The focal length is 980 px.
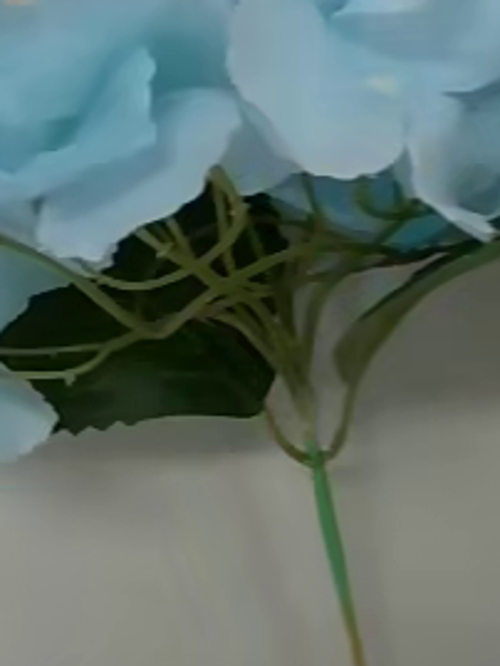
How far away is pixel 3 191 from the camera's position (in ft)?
0.454

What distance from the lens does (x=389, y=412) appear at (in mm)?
233

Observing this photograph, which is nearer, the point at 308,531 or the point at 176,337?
the point at 176,337

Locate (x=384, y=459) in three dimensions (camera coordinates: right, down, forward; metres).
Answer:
(0.033, 0.030, 0.234)

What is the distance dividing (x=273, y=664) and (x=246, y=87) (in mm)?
157

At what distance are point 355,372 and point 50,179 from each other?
0.358 feet

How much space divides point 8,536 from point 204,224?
0.097 metres

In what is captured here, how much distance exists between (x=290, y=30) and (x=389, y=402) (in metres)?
0.117

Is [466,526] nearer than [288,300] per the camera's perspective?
No

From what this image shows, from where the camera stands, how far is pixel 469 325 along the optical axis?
232 millimetres

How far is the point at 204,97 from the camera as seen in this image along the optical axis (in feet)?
0.446

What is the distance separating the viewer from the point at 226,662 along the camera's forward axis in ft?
0.781

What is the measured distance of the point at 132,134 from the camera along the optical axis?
0.438 ft

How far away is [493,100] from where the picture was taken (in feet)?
0.499

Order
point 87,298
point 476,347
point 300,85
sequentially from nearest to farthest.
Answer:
1. point 300,85
2. point 87,298
3. point 476,347

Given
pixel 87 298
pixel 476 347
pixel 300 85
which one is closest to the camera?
pixel 300 85

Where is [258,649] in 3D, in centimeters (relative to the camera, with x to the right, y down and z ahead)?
(0.2, 7.7, 23.8)

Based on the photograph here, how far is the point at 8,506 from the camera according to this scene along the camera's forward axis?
0.237m

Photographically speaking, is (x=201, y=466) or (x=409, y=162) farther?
(x=201, y=466)

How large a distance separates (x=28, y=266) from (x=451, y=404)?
0.344ft

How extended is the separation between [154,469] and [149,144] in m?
0.117

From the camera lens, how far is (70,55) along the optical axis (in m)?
0.135

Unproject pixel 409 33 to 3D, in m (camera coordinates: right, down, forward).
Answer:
(0.024, -0.046, 0.146)
